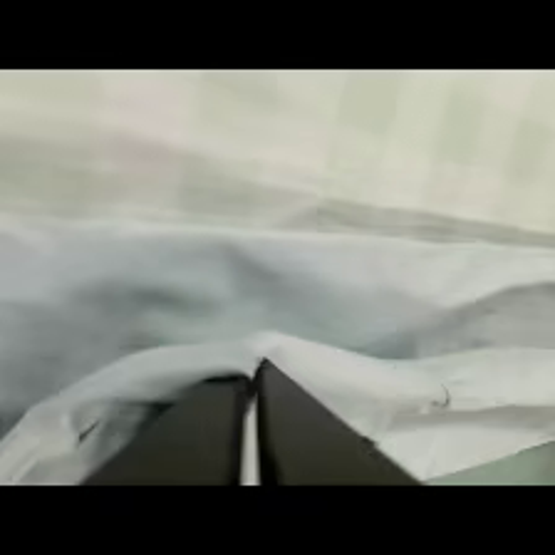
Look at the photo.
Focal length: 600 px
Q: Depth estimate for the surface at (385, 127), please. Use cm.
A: Around 30.8 cm
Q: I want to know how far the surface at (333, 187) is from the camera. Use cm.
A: Around 29.9 cm
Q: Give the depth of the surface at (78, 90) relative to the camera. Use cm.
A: Around 21.1 cm
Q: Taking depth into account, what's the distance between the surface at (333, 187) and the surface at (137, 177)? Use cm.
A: Around 10.7 cm
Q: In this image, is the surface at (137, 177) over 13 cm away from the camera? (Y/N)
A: Y
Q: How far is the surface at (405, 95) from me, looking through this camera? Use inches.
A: Around 12.2 in
